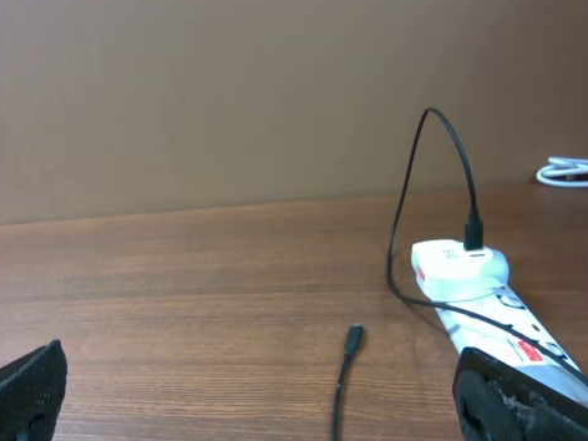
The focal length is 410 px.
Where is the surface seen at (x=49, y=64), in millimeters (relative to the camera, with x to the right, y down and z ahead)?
(-352, -225, 548)

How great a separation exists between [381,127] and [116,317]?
42.4cm

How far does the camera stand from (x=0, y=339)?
1.294 feet

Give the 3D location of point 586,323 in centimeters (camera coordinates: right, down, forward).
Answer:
(24.0, 8.5, 35.2)

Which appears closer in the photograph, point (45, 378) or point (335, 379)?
point (45, 378)

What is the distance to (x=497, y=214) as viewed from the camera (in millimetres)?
531

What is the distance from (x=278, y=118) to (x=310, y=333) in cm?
32.7

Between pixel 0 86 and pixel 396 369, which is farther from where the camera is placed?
pixel 0 86

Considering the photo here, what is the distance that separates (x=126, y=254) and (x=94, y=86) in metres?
0.252

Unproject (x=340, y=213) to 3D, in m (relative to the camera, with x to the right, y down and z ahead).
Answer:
(0.064, -0.010, 0.578)

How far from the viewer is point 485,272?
343 mm

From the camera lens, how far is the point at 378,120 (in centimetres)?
57.8

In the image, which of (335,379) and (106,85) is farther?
(106,85)

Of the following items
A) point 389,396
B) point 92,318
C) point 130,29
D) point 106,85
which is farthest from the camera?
point 106,85

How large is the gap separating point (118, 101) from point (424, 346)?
51.2cm

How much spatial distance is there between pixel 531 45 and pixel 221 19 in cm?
39.7

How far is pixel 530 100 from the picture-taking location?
562 mm

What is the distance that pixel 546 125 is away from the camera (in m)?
0.576

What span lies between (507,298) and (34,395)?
0.361 metres

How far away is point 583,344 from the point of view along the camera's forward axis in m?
0.332

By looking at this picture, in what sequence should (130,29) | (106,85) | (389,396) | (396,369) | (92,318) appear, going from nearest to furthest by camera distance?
(389,396), (396,369), (92,318), (130,29), (106,85)

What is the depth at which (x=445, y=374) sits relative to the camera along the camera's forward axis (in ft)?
1.038

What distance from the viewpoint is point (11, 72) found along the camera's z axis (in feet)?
1.817
